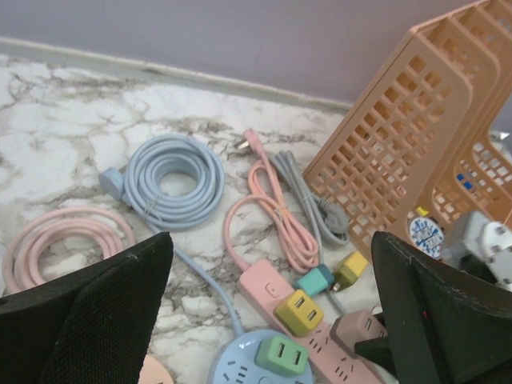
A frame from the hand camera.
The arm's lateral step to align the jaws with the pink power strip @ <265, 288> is 1.9 centimetres left.
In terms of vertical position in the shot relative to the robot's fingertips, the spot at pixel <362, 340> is further down.
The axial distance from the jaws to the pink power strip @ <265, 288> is 9.5 centimetres.
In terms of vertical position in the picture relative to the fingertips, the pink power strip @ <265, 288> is further down.
